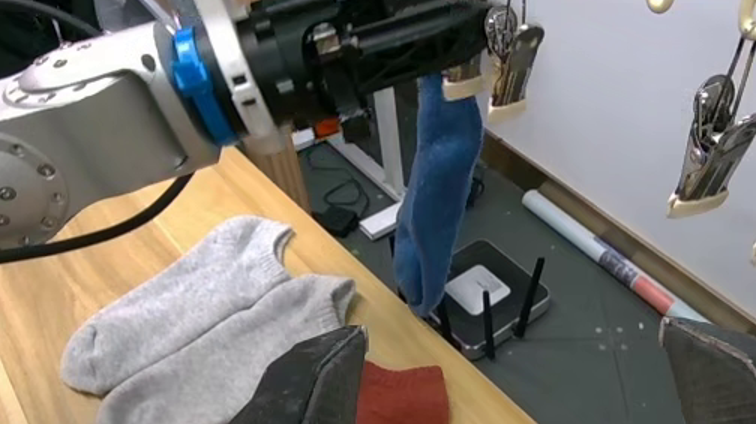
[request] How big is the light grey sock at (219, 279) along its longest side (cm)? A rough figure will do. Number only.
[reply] 19
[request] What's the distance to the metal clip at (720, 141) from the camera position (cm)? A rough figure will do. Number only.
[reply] 24
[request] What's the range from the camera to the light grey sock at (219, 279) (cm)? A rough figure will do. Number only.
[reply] 45
